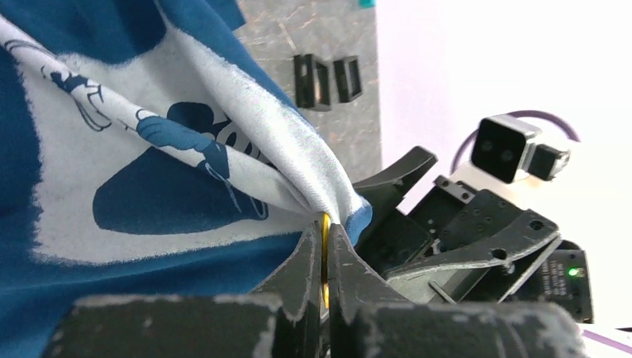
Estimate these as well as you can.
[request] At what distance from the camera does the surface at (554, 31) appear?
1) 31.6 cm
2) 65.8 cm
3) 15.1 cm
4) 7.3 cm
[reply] 2) 65.8 cm
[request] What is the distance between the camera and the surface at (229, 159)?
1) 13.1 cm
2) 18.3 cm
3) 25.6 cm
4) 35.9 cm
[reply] 2) 18.3 cm
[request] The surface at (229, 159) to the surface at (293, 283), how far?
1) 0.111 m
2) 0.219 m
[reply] 1) 0.111 m
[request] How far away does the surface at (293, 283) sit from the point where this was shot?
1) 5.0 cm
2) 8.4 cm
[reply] 2) 8.4 cm
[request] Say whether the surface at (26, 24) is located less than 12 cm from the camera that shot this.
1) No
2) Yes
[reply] 1) No
